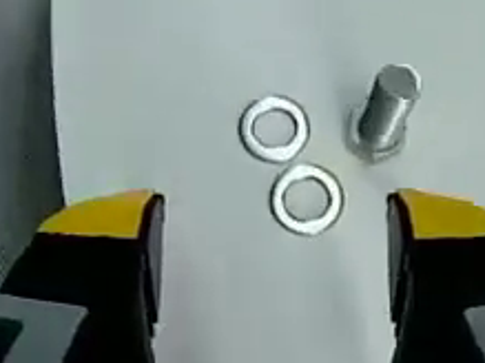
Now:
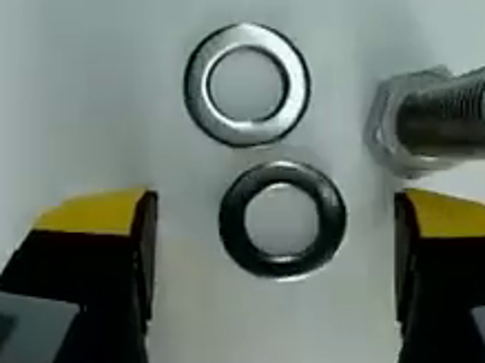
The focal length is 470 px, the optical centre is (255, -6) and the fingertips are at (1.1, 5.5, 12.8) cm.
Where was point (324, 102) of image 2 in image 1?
[320, 129]
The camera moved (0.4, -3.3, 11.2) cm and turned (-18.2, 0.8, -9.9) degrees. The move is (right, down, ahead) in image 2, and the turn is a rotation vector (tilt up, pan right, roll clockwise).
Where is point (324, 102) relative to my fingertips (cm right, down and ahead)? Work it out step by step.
Same point in image 1: (320, 129)
Lens distortion: small
Corrected for the turn = (320, 129) rotated by (18.2, -0.8, 9.9) degrees = (300, -15)
Shift in y = -15 - 102 = -117 px
Pixels from centre = -15 - (-6) = -9 px
Depth = (focal length * move down - pixels from centre * move ahead) / shift = (470 * (-3.3) - (-9) * 11.2) / (-117) = (-1551 - (-100.8)) / (-117) = -1450.2 / (-117) = 12.4 cm
Right of the camera = (x - centre x) * depth / focal length = (324 - 255) * 12.4 / 470 = 1.8 cm
Down from the camera = (y - centre y) * depth / focal length = (102 - (-6)) * 12.4 / 470 = 2.8 cm
From the fingertips = (right, down, depth) - fingertips = (1.8, 2.8, 12.4) - (1.1, 5.5, 12.8) = (0.7, -2.7, -0.4) cm
If I closed now, would that point be between the fingertips? no
